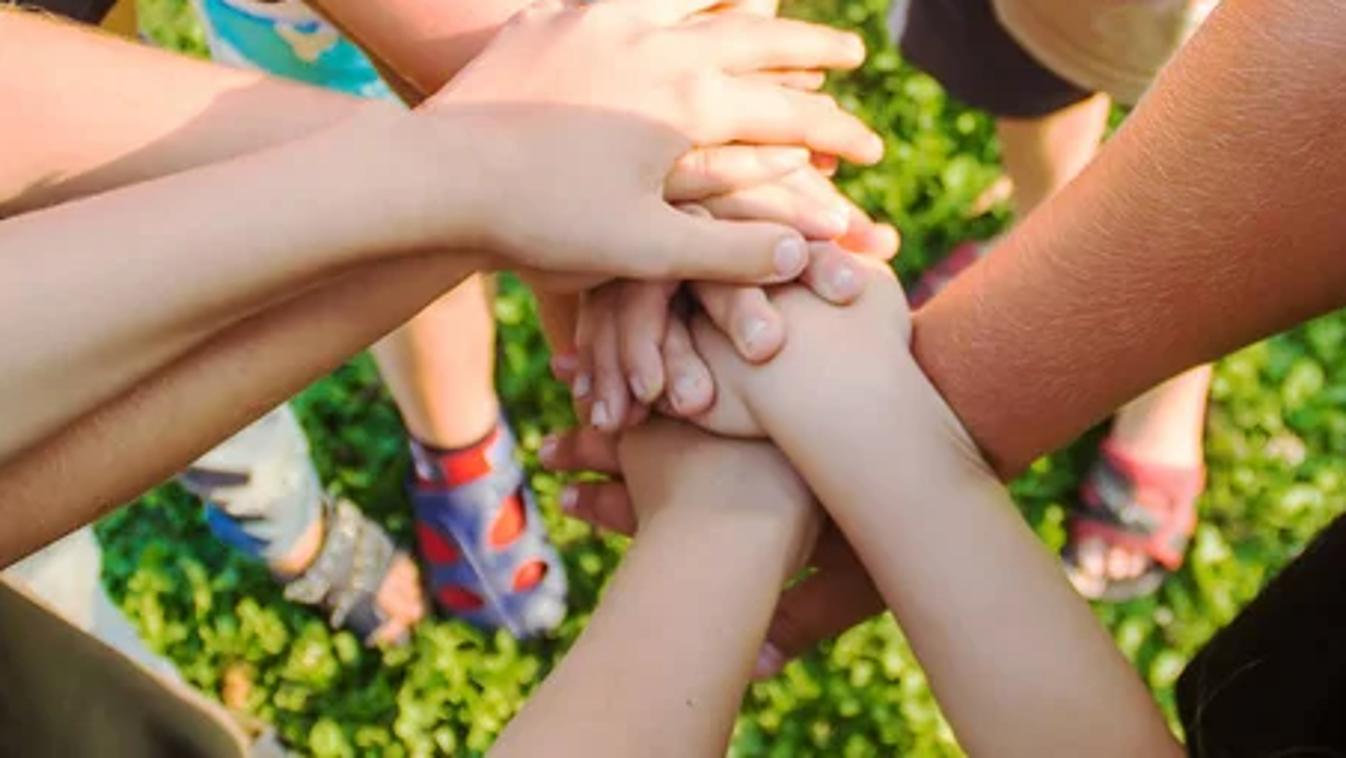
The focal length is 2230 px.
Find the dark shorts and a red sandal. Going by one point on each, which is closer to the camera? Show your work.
Dark shorts: at (964, 19), depth ≈ 143.0 cm
Red sandal: at (1136, 518), depth ≈ 160.3 cm
Depths: 143.0 < 160.3
Answer: dark shorts
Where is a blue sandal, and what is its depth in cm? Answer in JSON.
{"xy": [485, 539], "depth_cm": 159.8}
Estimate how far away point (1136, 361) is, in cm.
112.5
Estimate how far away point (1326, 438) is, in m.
1.670
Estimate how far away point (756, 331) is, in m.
1.177
